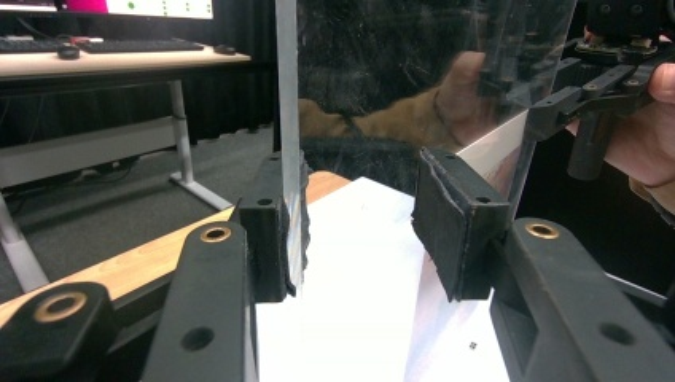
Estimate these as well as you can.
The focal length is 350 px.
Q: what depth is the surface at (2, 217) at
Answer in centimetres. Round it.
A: 131 cm
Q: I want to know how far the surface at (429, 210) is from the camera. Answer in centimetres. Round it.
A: 10 cm
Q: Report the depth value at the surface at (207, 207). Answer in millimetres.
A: 1796 mm
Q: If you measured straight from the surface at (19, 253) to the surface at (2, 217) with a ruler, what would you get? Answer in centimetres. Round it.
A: 15 cm
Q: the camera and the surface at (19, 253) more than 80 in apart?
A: no
